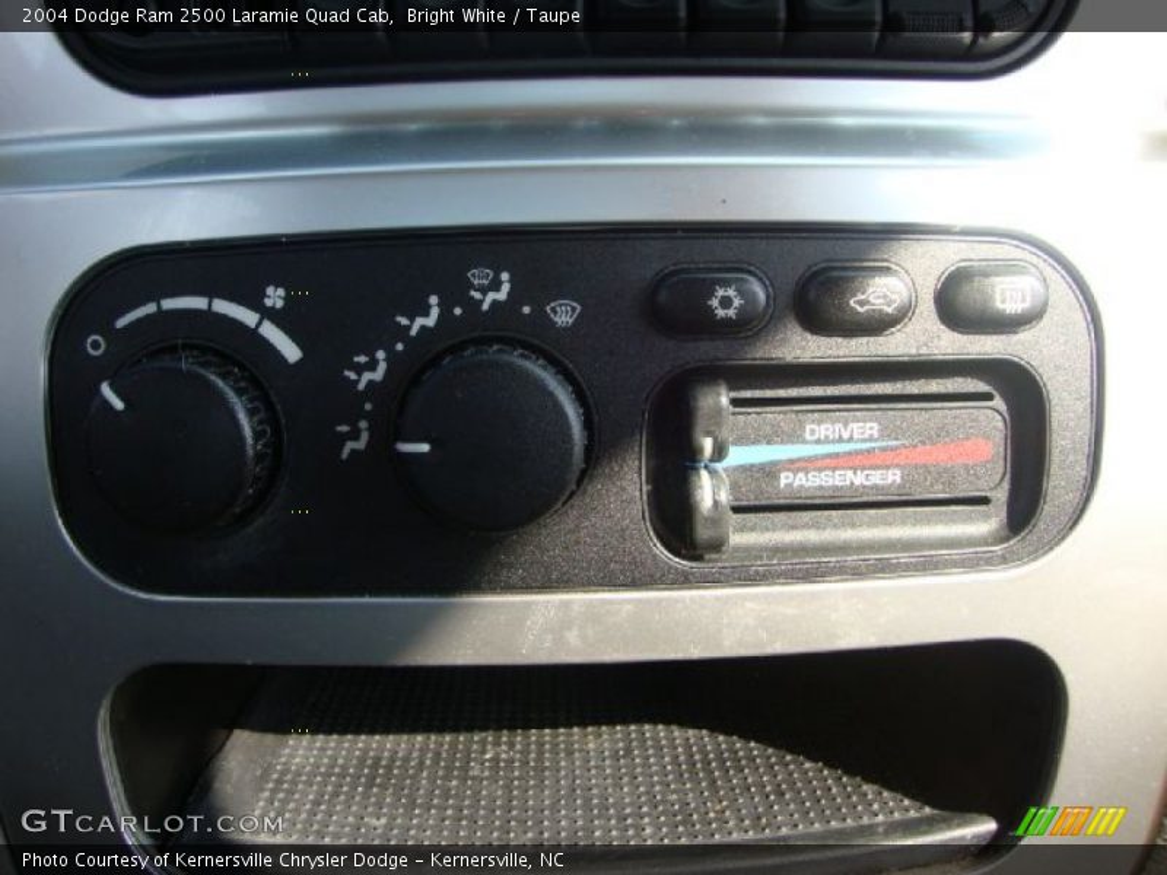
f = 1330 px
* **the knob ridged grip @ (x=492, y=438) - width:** 36 mm
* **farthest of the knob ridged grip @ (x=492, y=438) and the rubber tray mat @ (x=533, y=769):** the rubber tray mat
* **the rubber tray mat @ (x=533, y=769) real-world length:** 168 mm
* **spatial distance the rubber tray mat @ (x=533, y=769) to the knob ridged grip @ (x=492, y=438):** 83 mm
